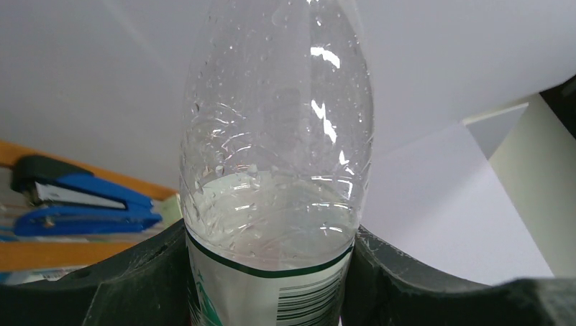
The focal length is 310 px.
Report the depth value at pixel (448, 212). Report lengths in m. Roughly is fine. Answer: Somewhere near 0.82m.
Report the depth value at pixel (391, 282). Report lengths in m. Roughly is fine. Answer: I'd estimate 0.07m.
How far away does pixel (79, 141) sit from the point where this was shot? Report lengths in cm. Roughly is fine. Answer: Somewhere near 39cm.
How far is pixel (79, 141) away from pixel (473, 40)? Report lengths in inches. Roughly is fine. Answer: My estimate is 24in.
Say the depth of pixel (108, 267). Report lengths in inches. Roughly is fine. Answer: Roughly 3in from the viewpoint.
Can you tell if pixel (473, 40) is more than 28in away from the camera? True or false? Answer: False
